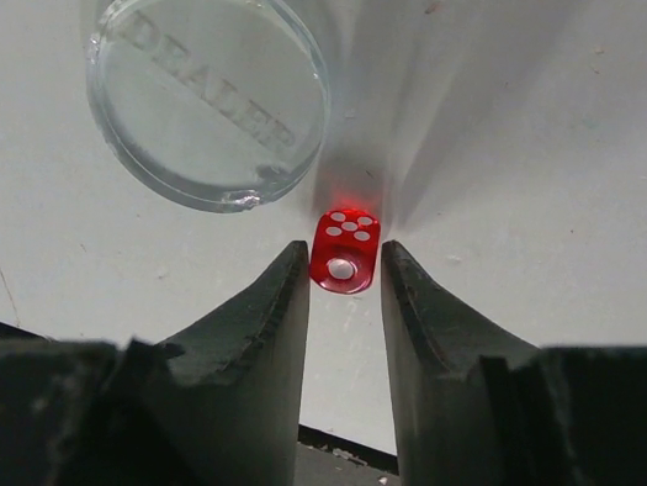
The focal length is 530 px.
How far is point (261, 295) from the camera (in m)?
0.103
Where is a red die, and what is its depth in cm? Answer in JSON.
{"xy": [345, 252], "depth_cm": 14.2}
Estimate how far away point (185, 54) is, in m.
0.134
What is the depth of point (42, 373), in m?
0.033
